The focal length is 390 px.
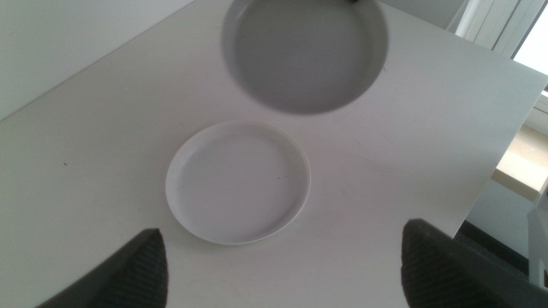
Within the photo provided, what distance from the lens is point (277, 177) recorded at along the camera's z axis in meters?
0.526

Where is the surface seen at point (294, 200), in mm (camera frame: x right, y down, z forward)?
(20, 58, 499)

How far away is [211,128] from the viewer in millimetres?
563

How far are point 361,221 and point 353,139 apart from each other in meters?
0.134

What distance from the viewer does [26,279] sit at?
0.448 meters

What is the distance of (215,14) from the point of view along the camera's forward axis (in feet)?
2.502

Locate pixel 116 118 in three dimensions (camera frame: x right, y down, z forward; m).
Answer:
(-0.249, -0.058, 0.598)

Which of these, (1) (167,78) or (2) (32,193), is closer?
(2) (32,193)

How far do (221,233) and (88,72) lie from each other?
39.6 cm

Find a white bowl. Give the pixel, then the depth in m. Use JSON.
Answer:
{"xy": [238, 181], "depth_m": 0.521}

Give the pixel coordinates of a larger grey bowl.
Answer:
(305, 51)

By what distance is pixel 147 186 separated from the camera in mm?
522

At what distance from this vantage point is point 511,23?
725 millimetres

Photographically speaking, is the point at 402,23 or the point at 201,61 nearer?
the point at 201,61

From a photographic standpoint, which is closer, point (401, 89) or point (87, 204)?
point (87, 204)

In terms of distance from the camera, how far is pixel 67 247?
471 millimetres

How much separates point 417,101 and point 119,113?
1.528 feet

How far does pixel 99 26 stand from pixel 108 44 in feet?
0.117

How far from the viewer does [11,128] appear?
587 mm
